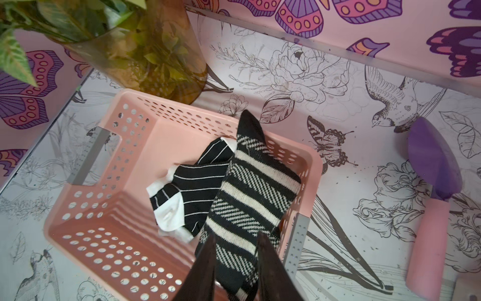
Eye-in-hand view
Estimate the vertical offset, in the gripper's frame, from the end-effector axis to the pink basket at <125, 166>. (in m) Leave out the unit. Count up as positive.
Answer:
-0.068
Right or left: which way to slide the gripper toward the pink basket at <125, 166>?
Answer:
left
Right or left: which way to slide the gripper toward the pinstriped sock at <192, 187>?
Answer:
left
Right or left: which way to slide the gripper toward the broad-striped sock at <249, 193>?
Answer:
right
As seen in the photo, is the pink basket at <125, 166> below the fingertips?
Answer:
no
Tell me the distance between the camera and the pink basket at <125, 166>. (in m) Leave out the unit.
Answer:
0.287
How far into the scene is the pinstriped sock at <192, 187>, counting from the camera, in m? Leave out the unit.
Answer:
0.257
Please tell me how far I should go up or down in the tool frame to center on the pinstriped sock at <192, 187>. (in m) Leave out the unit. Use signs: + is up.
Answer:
-0.078
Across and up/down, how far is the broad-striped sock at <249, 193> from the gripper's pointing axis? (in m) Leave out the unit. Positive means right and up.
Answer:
[0.015, -0.046]
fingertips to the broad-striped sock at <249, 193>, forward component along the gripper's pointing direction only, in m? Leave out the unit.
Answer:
0.093
